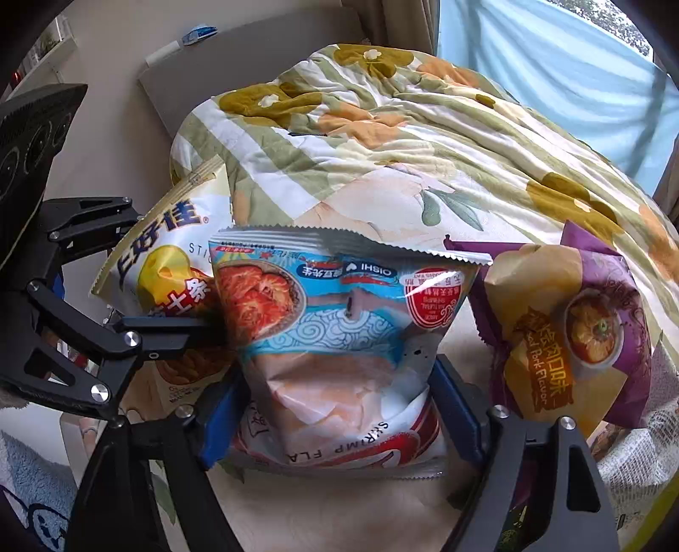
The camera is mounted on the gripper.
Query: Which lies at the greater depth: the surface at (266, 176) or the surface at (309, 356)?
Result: the surface at (266, 176)
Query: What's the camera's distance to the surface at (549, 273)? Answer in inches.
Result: 3.1 inches
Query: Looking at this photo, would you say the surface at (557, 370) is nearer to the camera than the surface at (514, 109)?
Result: yep
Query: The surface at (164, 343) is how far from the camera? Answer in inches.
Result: 3.3 inches
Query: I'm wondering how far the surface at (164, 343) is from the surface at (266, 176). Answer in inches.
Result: 21.6 inches
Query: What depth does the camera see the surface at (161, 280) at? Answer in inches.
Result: 3.6 inches
